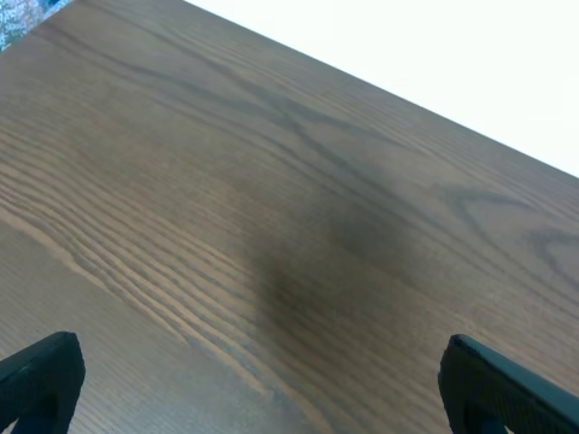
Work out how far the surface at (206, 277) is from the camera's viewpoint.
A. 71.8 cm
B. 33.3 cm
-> B
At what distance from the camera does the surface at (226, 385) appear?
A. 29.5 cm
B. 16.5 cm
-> A
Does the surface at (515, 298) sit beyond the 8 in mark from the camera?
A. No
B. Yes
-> B
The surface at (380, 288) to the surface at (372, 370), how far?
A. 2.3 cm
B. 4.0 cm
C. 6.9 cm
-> C
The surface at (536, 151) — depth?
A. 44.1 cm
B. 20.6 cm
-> A
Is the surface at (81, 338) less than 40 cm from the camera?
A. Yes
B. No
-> A
